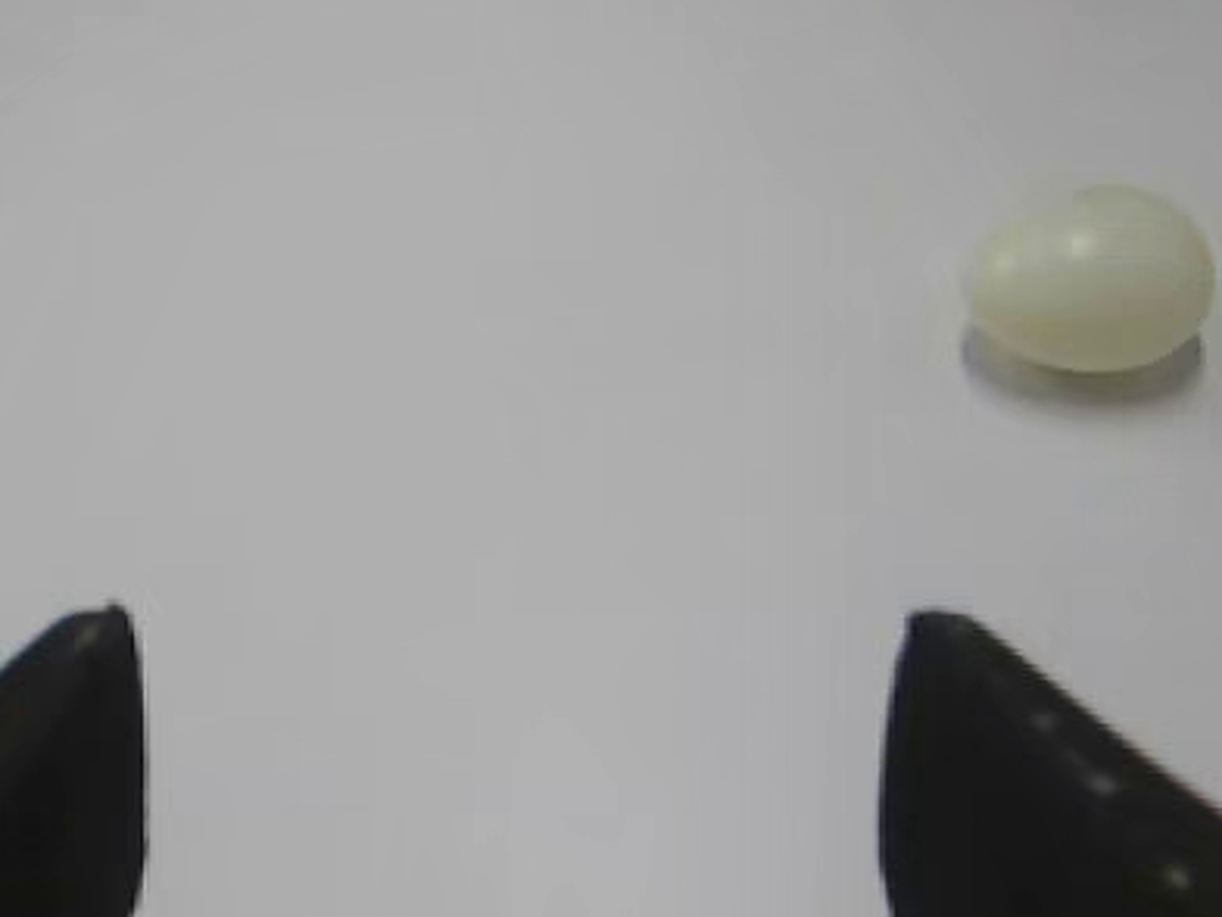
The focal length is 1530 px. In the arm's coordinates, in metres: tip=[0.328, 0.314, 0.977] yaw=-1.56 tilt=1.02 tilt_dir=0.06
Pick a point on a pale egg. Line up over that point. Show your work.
Pale egg: pixel (1086, 282)
Spot straight below the gripper: below the picture
Gap right in the picture ≈ 0.124 m
Gap up in the picture ≈ 0.175 m
Picture right, in the arm's axes = (cos(yaw), sin(yaw)) = (cos(-1.56), sin(-1.56)) = (0.011, -1.000)
Picture up, in the arm's axes = (-sin(yaw), cos(yaw)) = (1.000, 0.011)
Move = gap right × picture right + gap up × picture up = 0.124 × (0.011, -1.000) + 0.175 × (1.000, 0.011) = (0.176, -0.122) m
Goal = tip + move = (0.328, 0.314) + (0.176, -0.122) = (0.504, 0.192) m
Length of the move = √(0.176² + (-0.122)²) = 0.214 m
Lined up before moving (within 0.02 m)? 0.214 ≥ 0.02, so no
